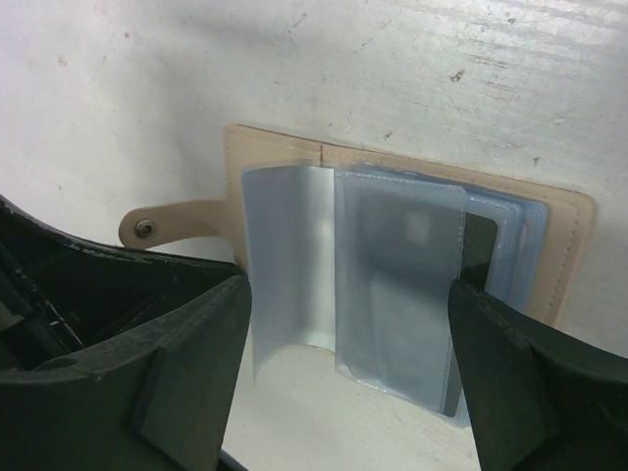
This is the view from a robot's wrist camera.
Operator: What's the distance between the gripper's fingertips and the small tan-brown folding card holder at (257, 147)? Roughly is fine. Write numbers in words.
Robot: nine centimetres
